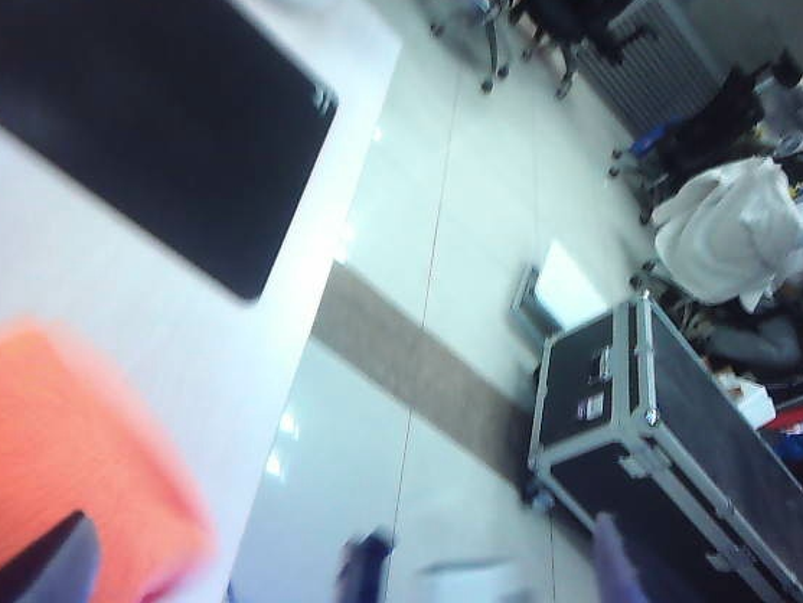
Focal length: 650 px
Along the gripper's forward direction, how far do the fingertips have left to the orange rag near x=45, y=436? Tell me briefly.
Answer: Looks like 186mm.
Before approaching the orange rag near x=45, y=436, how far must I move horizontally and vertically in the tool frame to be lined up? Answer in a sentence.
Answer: It's 178mm to the left and 165mm down in the gripper's frame.
